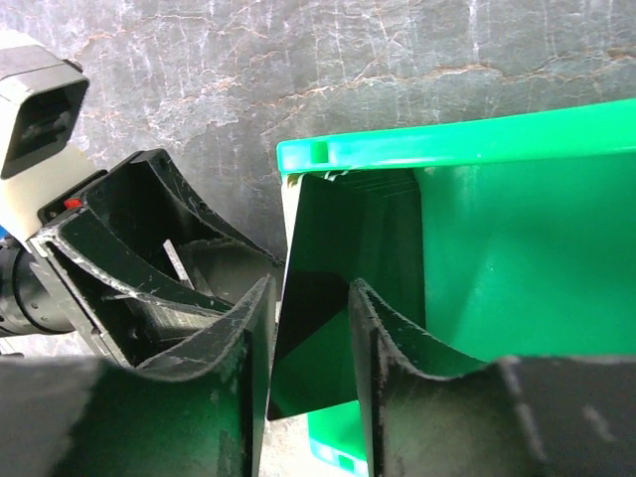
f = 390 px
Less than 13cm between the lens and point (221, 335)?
yes
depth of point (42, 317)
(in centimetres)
Maybe 19.4cm.
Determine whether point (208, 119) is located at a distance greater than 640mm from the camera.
no
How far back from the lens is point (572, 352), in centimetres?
Depth: 15.9cm.
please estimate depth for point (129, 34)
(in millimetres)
Looks like 286mm.
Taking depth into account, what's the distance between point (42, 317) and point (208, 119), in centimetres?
My estimate is 15.1cm.
